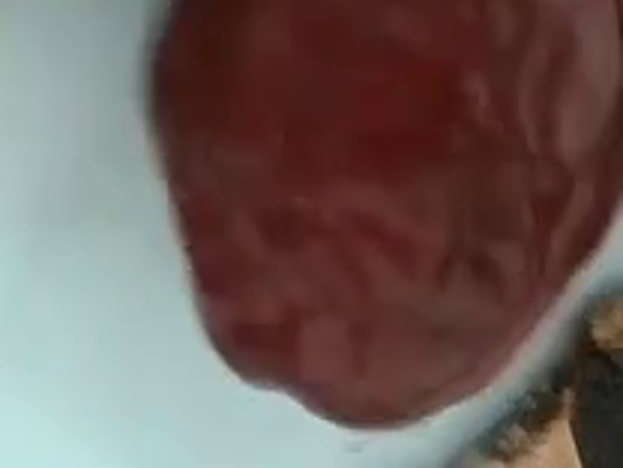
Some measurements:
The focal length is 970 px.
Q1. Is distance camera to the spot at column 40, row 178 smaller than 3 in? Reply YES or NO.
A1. NO

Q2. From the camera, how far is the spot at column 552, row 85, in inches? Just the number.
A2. 4.7

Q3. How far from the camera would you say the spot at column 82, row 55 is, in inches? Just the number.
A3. 7.0

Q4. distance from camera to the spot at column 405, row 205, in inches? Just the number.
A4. 4.9

